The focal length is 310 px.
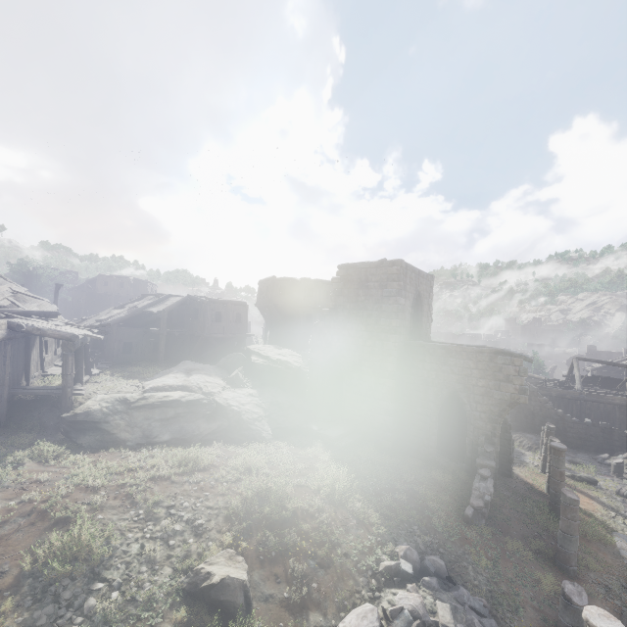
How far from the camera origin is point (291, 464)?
13297mm

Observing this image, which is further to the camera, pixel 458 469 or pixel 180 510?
pixel 458 469

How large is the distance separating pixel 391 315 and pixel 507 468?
10.6m

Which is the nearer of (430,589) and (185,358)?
(430,589)

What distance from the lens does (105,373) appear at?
19.7m

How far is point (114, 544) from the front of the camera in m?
7.82

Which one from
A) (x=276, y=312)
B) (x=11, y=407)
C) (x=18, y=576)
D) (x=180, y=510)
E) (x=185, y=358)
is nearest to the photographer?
(x=18, y=576)

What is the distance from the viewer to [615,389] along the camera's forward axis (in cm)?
3375

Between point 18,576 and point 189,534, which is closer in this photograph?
point 18,576

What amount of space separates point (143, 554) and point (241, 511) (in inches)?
105

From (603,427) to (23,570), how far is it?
34.4 metres

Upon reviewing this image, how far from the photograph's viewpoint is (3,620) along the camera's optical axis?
591cm

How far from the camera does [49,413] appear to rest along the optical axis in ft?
44.9

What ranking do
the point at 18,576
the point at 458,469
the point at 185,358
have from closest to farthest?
the point at 18,576, the point at 458,469, the point at 185,358

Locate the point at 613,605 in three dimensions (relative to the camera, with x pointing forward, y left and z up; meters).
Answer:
(9.74, -9.33, -9.09)

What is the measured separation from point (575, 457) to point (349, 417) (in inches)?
739

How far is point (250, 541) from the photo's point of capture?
28.8 ft

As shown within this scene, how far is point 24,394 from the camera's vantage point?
1326cm

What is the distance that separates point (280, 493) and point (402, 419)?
9.58 m

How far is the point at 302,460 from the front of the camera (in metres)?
13.8

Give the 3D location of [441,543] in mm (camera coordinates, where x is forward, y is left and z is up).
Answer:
(10523, -4292, -7712)

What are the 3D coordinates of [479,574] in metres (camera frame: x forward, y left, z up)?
(9.64, -5.11, -8.03)

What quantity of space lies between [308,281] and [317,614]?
2780cm
